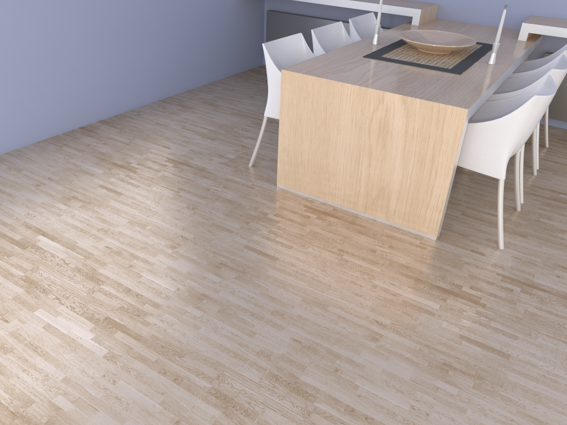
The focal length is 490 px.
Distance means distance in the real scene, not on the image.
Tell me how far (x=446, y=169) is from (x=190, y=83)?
2.93m

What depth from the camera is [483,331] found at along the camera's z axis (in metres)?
2.02

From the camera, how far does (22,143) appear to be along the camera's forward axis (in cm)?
336

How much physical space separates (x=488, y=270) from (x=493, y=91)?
100 centimetres

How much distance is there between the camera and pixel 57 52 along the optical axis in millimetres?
3363

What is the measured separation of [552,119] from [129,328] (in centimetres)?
385

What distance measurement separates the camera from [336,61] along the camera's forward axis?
9.37 ft

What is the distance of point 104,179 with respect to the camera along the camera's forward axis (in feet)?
9.87

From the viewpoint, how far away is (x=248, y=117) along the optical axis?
404cm

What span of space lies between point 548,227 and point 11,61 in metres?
3.40

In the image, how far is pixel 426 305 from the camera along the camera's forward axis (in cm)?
214

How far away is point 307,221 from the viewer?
2.69 metres

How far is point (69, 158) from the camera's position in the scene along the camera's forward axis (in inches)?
128

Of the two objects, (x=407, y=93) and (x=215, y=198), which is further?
(x=215, y=198)

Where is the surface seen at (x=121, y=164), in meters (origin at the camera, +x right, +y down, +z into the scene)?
(-1.06, -0.32, 3.20)

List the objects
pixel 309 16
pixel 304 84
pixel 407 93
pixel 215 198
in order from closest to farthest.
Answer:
1. pixel 407 93
2. pixel 304 84
3. pixel 215 198
4. pixel 309 16

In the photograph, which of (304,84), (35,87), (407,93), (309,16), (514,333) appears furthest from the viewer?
(309,16)

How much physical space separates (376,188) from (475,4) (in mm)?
2445

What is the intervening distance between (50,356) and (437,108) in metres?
1.94

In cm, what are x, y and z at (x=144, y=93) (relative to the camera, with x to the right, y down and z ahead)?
(-117, -101, 415)

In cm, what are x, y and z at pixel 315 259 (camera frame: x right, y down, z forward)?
(16, 23, 240)

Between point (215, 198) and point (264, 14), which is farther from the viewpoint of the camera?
point (264, 14)
